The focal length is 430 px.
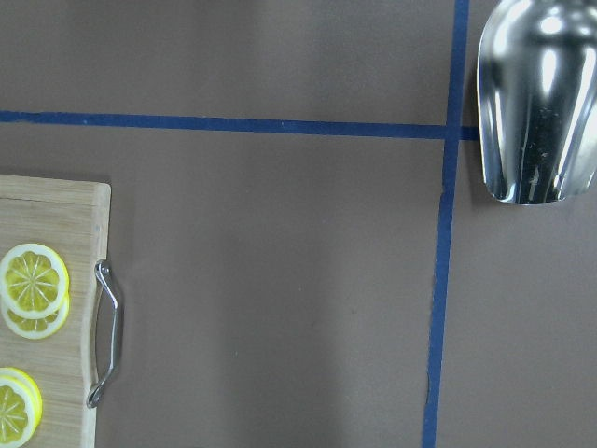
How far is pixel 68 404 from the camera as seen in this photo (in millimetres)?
343

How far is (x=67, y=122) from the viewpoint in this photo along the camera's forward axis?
1.155ft

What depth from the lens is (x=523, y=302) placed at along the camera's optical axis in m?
0.31

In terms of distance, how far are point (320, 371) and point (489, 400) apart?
0.415ft

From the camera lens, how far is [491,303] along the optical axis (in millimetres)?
317

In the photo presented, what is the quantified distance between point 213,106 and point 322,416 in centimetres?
25.6

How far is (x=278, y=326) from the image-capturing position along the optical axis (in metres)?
0.34

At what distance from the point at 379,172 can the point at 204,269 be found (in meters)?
0.16

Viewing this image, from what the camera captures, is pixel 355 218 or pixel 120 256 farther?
pixel 120 256

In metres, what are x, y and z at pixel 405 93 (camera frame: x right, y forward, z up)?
(0.078, 0.319, 0.095)

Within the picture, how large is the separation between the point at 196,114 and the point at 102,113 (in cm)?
7.9

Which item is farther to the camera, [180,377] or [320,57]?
[180,377]

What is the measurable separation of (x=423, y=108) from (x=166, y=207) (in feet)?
0.70

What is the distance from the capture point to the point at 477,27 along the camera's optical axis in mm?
312

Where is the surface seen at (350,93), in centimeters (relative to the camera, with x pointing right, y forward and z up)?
(3.8, 32.4, 9.7)

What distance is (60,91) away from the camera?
0.35m

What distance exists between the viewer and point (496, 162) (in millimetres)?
298

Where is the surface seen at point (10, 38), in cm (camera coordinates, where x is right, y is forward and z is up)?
(-24.0, 35.6, 15.3)

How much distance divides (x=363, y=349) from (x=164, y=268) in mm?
169

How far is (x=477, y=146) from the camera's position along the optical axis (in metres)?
0.32

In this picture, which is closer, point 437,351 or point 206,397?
point 437,351
